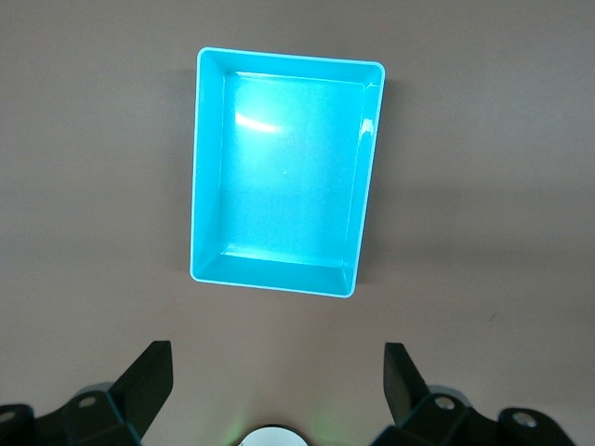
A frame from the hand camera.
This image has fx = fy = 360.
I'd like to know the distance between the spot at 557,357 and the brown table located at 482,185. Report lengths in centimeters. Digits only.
35.1
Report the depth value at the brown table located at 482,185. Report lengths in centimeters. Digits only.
57.7
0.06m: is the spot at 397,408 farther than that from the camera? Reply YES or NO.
YES
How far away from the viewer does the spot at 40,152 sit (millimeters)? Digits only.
597
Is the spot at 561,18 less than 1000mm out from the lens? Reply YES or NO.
YES
